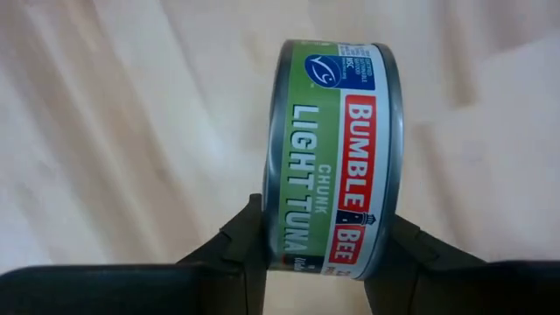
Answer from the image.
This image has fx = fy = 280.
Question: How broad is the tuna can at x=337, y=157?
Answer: 3.2 centimeters, roughly.

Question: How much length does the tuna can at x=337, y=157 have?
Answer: Roughly 6.5 centimeters at its longest.

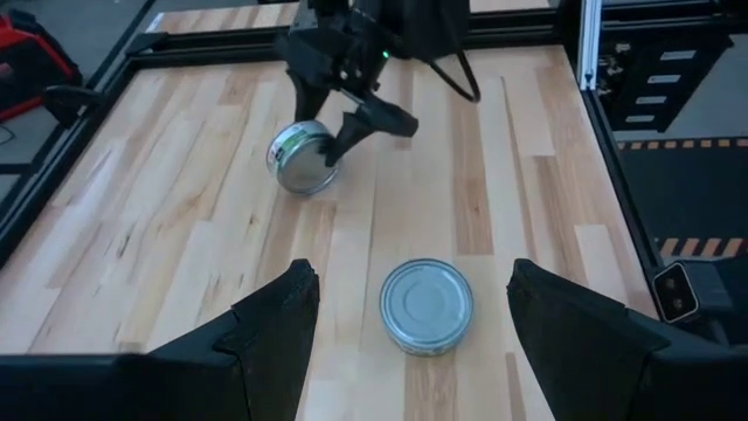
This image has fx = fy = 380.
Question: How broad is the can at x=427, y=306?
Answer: 8.5 centimeters, roughly.

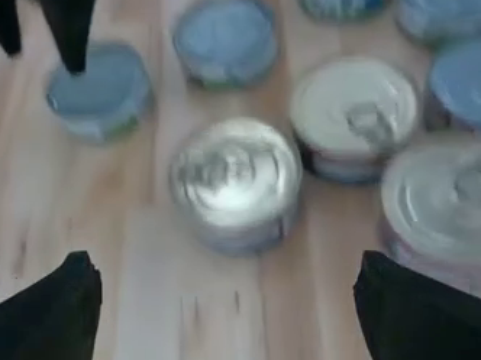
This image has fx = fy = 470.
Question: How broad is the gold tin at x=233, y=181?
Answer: 8.0 centimeters, roughly.

